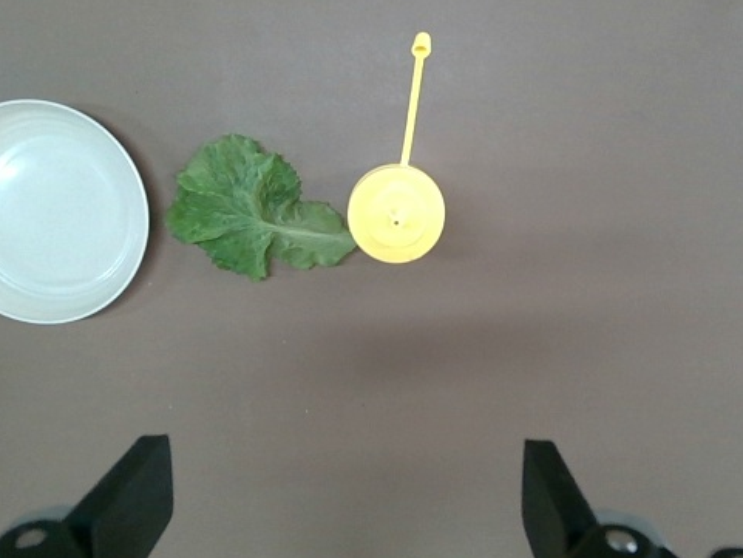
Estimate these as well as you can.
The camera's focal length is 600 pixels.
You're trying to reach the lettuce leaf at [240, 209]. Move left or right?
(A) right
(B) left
B
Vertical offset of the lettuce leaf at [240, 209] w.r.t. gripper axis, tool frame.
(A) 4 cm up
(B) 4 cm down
A
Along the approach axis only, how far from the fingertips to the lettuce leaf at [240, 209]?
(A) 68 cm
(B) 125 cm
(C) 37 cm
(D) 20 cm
C
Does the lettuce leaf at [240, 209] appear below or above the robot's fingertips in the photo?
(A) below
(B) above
B
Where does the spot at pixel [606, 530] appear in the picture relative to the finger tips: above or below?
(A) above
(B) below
B
